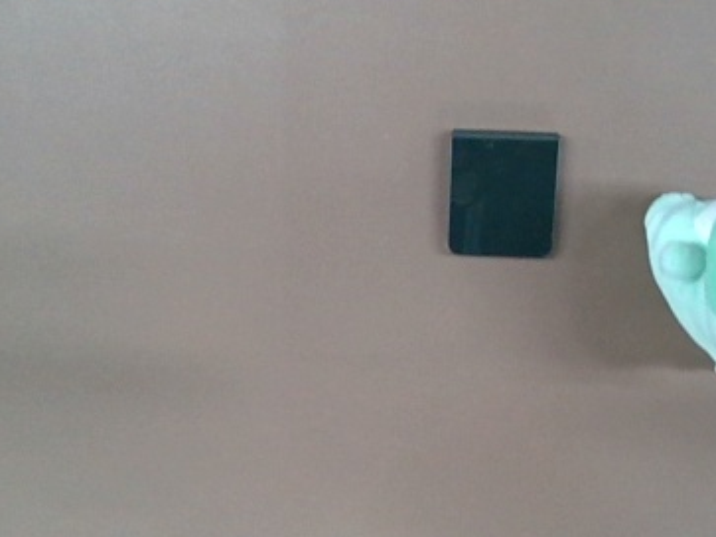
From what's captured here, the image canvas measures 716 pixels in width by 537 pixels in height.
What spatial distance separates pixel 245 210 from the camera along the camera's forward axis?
55.8 centimetres

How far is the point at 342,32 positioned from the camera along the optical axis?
0.520 meters

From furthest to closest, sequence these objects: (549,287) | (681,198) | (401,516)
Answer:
1. (401,516)
2. (549,287)
3. (681,198)

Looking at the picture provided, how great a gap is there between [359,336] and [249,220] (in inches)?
4.57

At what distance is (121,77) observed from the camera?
55.0 centimetres

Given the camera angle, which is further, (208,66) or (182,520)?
(182,520)

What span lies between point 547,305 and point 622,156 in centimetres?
11.4

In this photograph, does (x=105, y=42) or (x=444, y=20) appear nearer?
(x=444, y=20)

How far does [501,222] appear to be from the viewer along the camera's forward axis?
20.90 inches

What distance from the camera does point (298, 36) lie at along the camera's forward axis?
20.69 inches

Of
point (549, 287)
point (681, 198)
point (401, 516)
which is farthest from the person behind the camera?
point (401, 516)

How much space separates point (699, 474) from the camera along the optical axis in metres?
0.552

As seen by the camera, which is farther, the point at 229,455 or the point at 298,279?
the point at 229,455

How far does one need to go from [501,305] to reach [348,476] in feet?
0.604

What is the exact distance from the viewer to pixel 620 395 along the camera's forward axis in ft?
1.795

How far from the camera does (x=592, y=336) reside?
540mm

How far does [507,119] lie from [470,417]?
0.722 feet

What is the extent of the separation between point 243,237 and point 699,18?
1.118 feet

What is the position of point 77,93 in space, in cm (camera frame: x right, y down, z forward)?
(-19.5, -12.1, 55.8)

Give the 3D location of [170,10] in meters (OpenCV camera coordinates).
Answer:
(-0.125, -0.172, 0.535)

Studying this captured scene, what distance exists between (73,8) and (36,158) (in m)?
0.109

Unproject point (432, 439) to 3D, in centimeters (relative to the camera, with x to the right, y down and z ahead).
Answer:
(5.8, 13.1, 57.7)

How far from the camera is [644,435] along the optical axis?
55.1 centimetres
